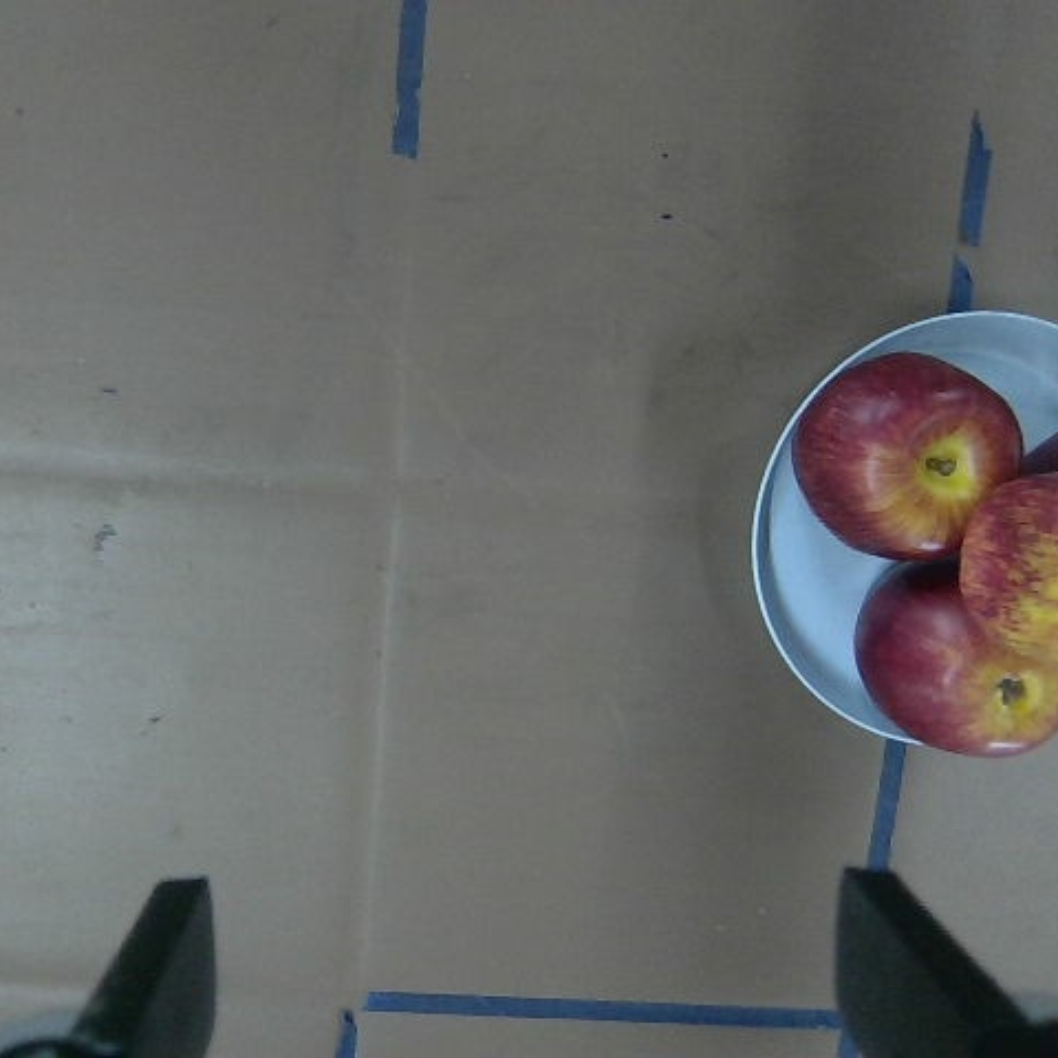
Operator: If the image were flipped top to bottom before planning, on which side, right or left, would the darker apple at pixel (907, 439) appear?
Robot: Right.
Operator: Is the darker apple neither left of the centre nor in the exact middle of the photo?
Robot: Yes.
